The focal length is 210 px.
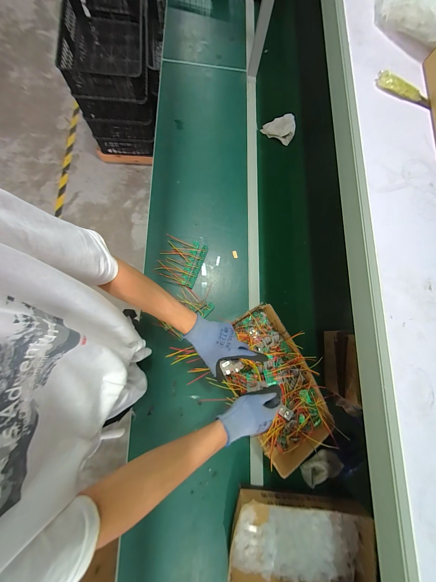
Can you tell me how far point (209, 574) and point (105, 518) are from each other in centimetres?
63.1

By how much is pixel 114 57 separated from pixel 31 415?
1861mm

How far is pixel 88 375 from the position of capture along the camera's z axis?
37.3 cm

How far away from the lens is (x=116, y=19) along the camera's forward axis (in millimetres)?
1264

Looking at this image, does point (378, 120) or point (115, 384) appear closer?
point (378, 120)

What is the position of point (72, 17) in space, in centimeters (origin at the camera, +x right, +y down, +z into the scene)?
(-83.1, -157.2, 114.2)

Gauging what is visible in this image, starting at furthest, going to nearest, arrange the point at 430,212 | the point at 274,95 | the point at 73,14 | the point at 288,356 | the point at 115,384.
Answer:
1. the point at 73,14
2. the point at 274,95
3. the point at 288,356
4. the point at 115,384
5. the point at 430,212

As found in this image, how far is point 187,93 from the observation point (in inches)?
36.20

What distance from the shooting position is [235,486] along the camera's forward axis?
2.287 ft

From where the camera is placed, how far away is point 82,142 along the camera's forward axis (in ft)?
5.337

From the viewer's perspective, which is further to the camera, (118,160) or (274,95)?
(118,160)

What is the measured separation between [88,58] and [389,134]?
1747mm

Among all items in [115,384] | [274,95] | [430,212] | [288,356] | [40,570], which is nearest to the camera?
[40,570]

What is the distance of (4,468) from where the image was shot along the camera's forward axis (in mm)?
245

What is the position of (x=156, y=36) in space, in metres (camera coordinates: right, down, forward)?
(-0.395, -1.657, 1.283)

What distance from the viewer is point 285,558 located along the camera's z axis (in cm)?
65.5

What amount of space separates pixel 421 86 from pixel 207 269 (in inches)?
26.31

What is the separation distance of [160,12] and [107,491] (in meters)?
2.333

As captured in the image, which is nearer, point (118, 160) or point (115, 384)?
point (115, 384)

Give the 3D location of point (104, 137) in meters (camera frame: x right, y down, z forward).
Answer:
(-0.755, -1.031, 1.364)

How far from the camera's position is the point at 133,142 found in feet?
4.709

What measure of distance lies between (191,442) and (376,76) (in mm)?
701

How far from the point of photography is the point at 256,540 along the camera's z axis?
0.667m
